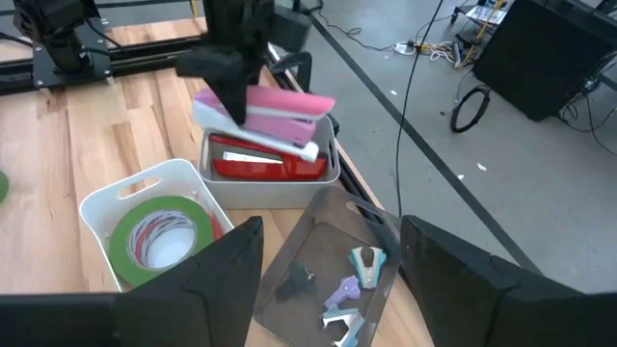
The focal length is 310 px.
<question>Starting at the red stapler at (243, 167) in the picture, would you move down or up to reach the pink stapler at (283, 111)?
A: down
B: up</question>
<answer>B</answer>
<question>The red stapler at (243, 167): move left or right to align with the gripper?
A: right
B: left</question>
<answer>A</answer>
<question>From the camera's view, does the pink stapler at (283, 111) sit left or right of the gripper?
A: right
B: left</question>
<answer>B</answer>
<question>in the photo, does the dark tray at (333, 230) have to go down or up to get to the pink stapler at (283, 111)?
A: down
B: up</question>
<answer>B</answer>
